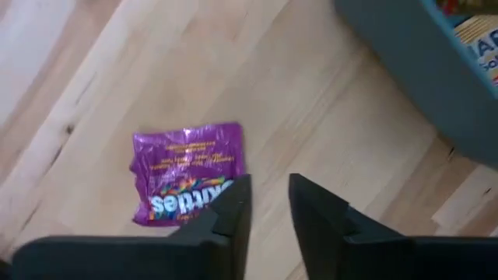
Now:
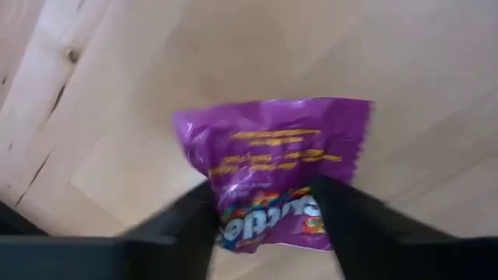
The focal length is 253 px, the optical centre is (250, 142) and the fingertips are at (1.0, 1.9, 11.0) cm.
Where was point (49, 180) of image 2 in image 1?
[40, 221]
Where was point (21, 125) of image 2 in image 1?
[23, 182]
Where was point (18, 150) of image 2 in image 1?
[16, 201]
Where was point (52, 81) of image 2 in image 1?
[52, 147]
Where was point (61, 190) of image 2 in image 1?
[47, 227]
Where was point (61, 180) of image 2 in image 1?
[49, 219]
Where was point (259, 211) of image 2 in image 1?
[186, 193]
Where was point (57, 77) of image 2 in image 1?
[57, 144]
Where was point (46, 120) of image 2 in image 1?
[44, 173]
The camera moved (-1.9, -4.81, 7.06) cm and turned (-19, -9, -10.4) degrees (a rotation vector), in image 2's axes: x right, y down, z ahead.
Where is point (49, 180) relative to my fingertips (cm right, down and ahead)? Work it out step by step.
In image 1: (40, 221)
Lens distortion: small
Corrected for the turn = (40, 221) rotated by (19, 9, 10.4) degrees = (101, 101)
Parallax in y = 101 - 180 = -79 px
Pixels from centre = 101 - 142 = -41 px
Depth = (focal length · move down - pixels from centre · move ahead) / parallax = (253 · (-4.81) - (-41) · 7.06) / (-79) = (-1216.93 - (-289.46)) / (-79) = -927.47 / (-79) = 11.7 cm
Right of the camera = (x - centre x) · depth / focal length = (49 - 250) · 11.7 / 253 = -9.3 cm
Down from the camera = (y - centre y) · depth / focal length = (180 - 142) · 11.7 / 253 = 1.8 cm
Offset = (right, down, depth) - fingertips = (-9.3, 1.8, 11.7) - (1.0, 1.9, 11.0) = (-10.3, -0.1, 0.7) cm
Is that point where the fingertips would close? no
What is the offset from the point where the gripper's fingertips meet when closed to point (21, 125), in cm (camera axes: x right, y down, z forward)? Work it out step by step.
In image 1: (23, 182)
Lens distortion: small
Corrected for the turn = (23, 182) rotated by (19, 9, 10.4) degrees = (86, 63)
Parallax in x = 86 - 21 = 65 px
Pixels from centre = 86 - 250 = -164 px
Depth = (focal length · move right - pixels from centre · move ahead) / parallax = (253 · (-1.9) - (-164) · 7.06) / 65 = (-480.7 - (-1157.84)) / 65 = 677.14 / 65 = 10.4 cm
Right of the camera ≈ -9.6 cm
Down from the camera ≈ -0.7 cm
Offset = (right, down, depth) - fingertips = (-9.6, -0.7, 10.4) - (1.0, 1.9, 11.0) = (-10.6, -2.6, -0.6) cm
Is that point where the fingertips would close? no
